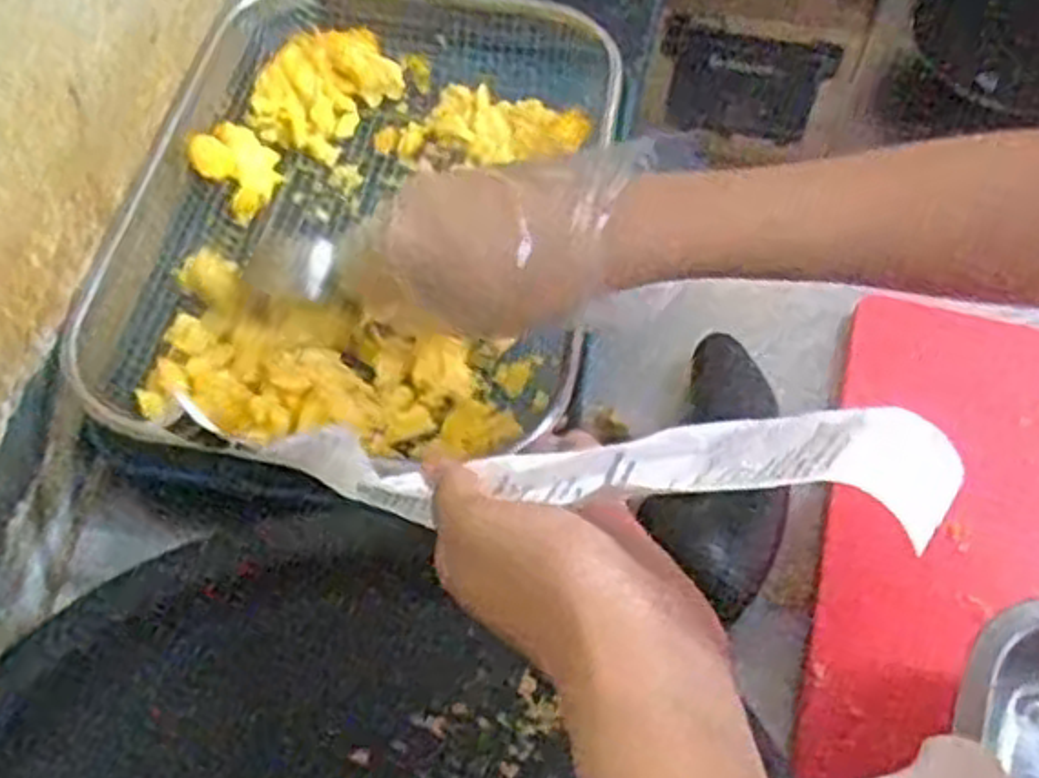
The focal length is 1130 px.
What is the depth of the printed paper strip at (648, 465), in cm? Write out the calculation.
Edges: (228, 440), (961, 485)
Real size ≈ 23.7 cm
Size in pixels = √((961 - 228)² + (485 - 440)²) = 734 px
Depth = focal length × real size / size in pixels = 1130 × 23.7 / 734 = 36.5 cm
